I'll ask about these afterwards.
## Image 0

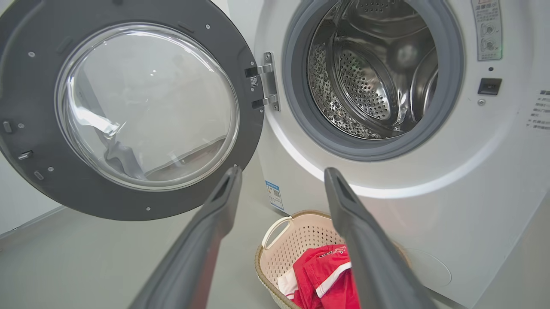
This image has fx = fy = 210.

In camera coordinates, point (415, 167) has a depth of 368 millimetres.
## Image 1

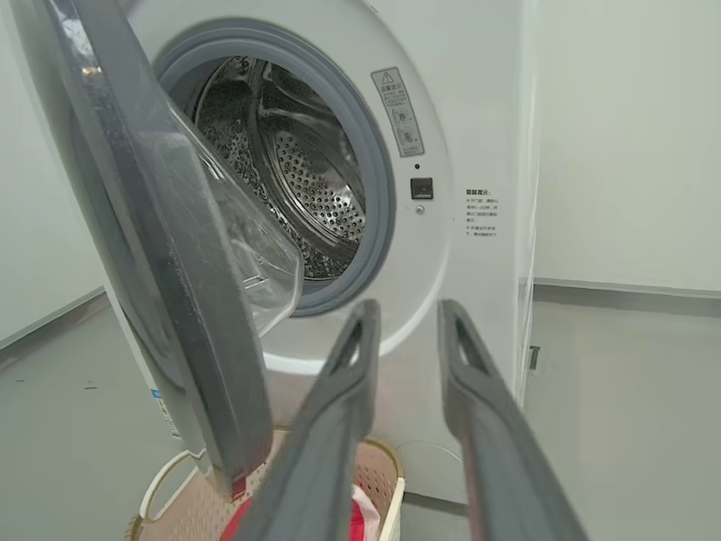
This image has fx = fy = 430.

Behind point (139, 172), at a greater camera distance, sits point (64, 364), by 943 millimetres.
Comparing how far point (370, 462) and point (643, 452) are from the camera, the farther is point (643, 452).
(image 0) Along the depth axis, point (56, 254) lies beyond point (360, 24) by 114 millimetres.
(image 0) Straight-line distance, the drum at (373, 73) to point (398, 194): 435 millimetres.
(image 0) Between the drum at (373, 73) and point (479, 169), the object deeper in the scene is the drum at (373, 73).
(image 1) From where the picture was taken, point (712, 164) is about 788 millimetres away.
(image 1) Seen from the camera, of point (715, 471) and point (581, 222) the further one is point (581, 222).
